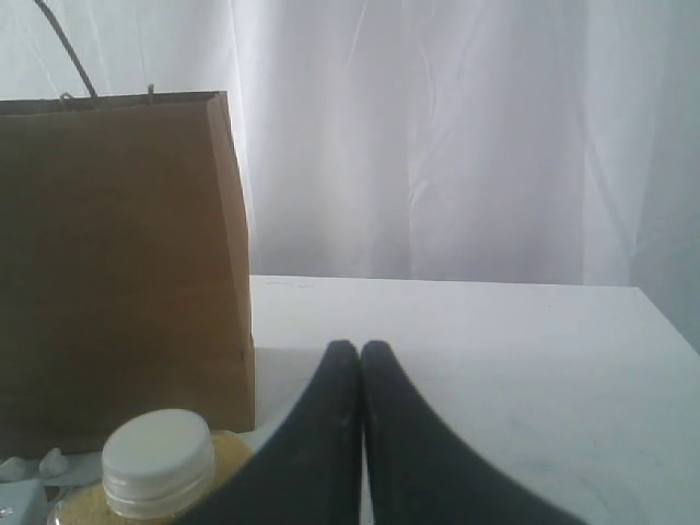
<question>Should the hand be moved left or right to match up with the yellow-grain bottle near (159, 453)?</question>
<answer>left</answer>
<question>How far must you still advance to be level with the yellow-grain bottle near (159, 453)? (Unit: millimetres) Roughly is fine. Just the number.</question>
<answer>62</answer>
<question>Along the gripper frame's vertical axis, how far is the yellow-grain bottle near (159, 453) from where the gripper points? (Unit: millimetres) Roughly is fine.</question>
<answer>71 down</answer>
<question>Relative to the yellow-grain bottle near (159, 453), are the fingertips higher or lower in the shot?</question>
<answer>higher</answer>
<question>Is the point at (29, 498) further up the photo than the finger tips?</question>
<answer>no</answer>
